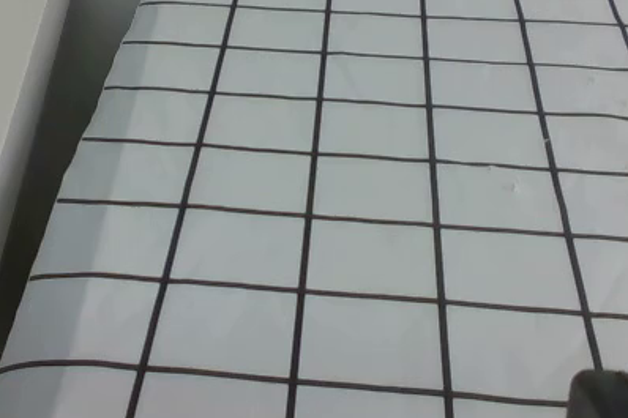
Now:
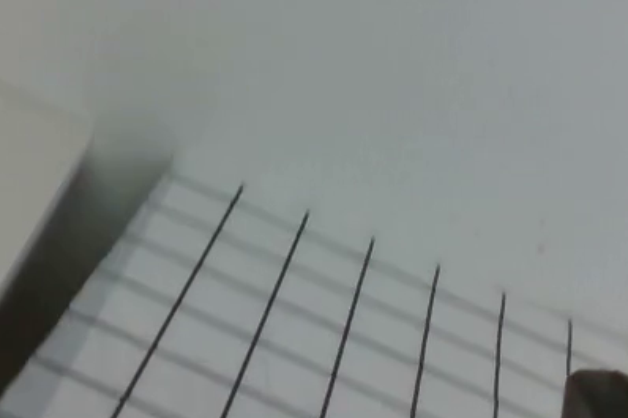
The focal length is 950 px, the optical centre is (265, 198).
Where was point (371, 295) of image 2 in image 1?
out of view
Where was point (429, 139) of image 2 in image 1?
out of view
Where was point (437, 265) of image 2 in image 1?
out of view
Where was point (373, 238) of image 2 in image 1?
out of view
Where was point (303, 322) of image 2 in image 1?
[371, 23]
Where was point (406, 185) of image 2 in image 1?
out of view
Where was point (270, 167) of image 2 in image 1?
out of view
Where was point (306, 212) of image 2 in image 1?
out of view
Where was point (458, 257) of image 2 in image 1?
out of view
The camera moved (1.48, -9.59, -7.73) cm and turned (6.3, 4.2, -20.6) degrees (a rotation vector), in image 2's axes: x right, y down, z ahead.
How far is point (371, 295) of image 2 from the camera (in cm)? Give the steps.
In image 1: out of view, so can't triangulate
Depth by eye ~ 63.2 cm
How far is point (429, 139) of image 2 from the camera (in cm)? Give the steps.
In image 1: out of view, so can't triangulate
Depth by eye ~ 62.7 cm
